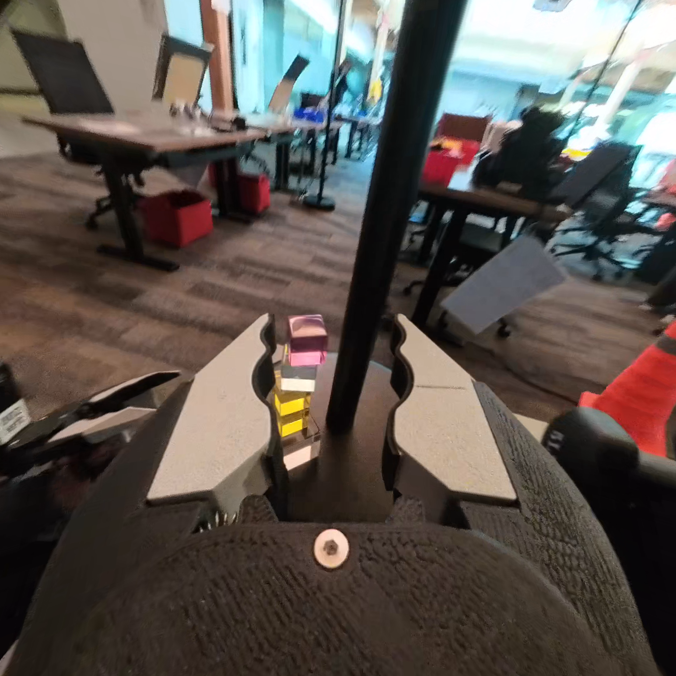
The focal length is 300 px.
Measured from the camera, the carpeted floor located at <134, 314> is 150.6 centimeters away.
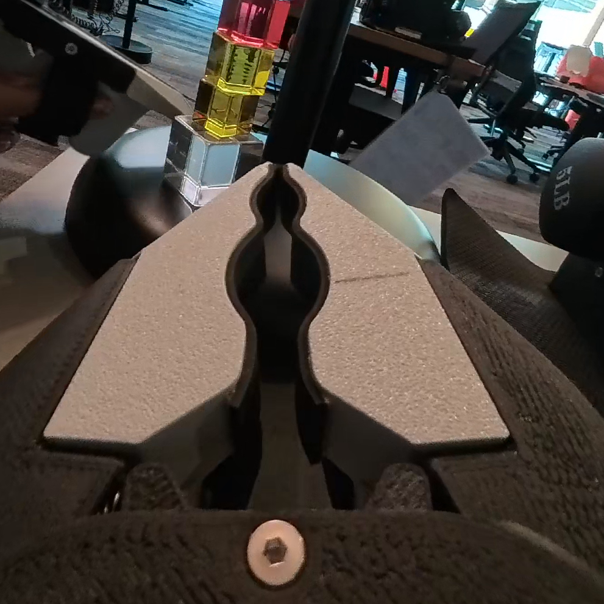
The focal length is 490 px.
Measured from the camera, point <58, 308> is 22.2 centimeters away.
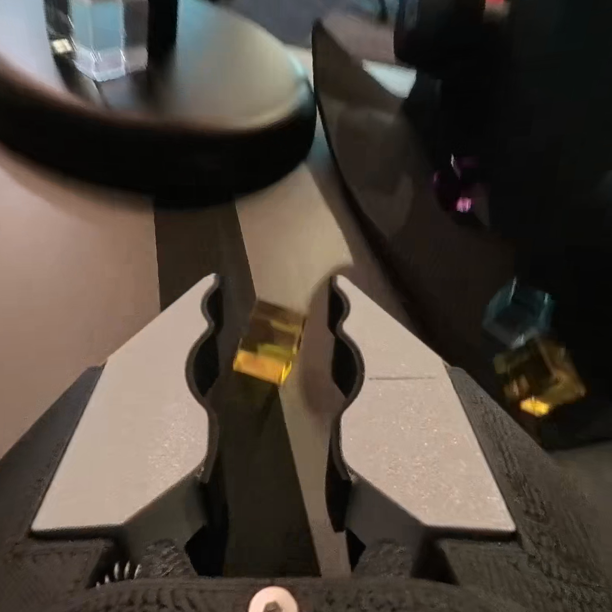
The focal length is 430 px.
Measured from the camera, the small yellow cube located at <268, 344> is 17.0 centimeters away.
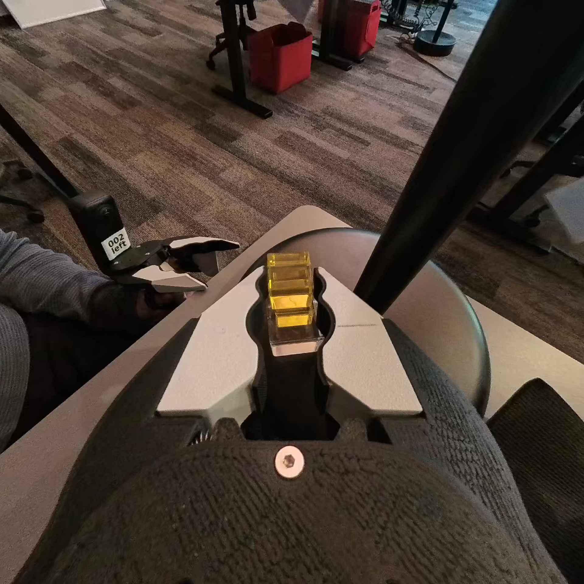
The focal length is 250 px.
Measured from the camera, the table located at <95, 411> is 20.8 centimeters away.
